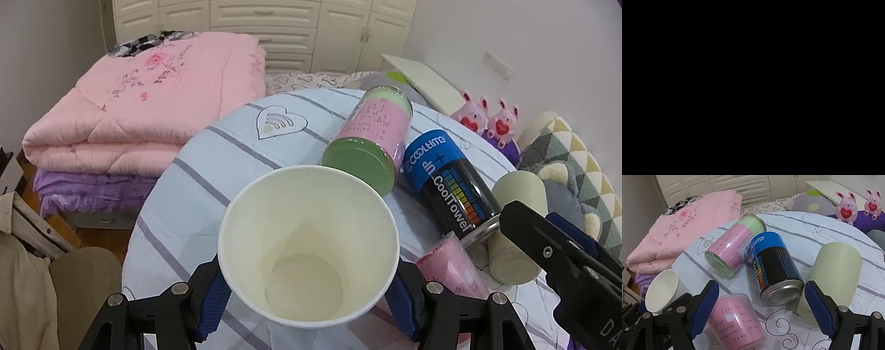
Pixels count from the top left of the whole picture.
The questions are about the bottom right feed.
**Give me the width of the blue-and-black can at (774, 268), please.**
roughly 0.058 m

